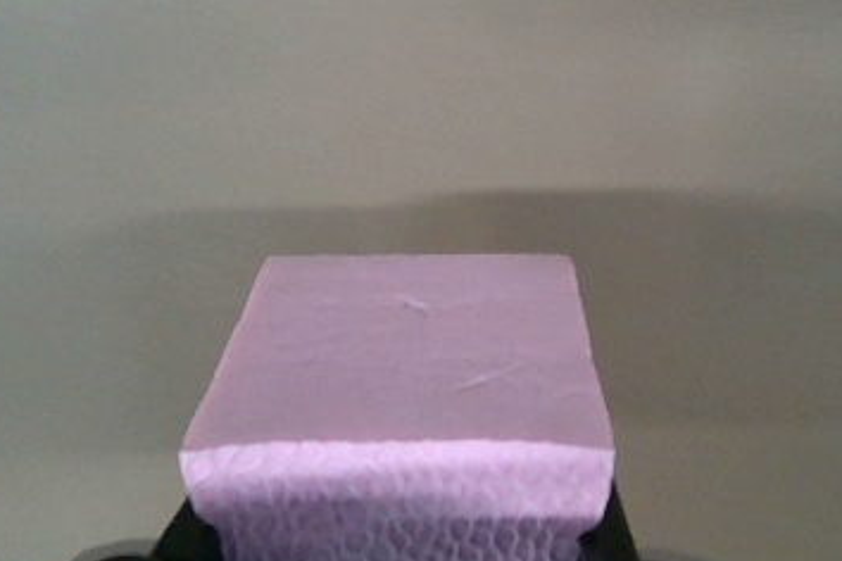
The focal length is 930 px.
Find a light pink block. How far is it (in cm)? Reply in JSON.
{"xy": [400, 455], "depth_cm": 12.4}
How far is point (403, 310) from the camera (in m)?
0.162
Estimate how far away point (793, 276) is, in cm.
24.5
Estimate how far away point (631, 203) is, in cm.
24.1
